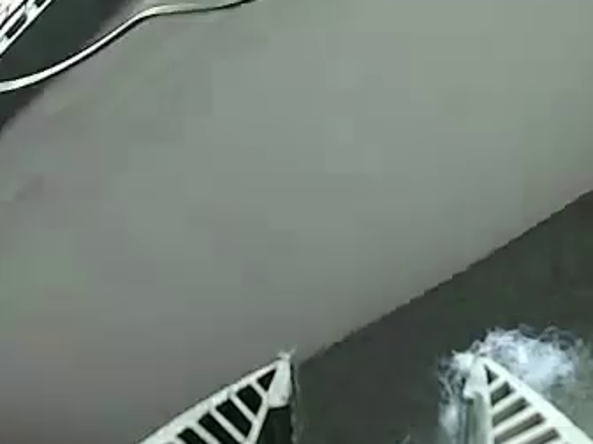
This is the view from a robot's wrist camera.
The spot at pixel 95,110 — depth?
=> 36.9 centimetres
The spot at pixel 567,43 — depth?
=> 38.7 centimetres
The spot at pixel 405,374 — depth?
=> 49.3 centimetres
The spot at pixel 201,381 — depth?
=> 51.3 centimetres
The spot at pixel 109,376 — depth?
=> 49.8 centimetres
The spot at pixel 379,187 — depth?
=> 42.6 centimetres
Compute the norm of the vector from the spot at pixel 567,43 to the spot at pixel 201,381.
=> 29.9 centimetres
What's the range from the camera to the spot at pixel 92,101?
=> 36.7 centimetres
